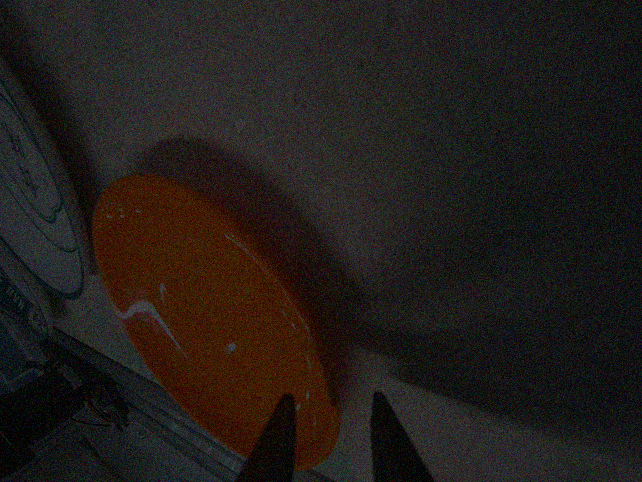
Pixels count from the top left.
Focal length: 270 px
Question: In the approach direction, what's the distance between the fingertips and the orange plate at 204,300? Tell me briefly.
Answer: Around 4.7 centimetres forward.

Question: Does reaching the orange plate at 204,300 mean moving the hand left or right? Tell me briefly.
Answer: left

